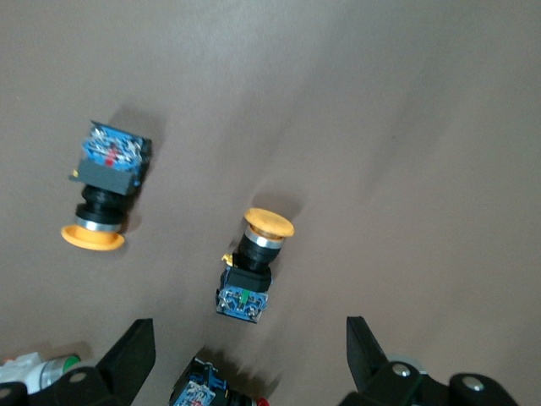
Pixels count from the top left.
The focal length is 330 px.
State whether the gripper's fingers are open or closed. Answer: The gripper's fingers are open, with a wide gap between them.
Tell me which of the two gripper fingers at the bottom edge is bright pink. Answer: Neither, both are black
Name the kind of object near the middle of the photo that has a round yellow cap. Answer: A push-button switch
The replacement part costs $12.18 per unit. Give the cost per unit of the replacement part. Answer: The replacement part costs $12.18 per unit.
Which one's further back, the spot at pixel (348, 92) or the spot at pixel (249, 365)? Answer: the spot at pixel (249, 365)
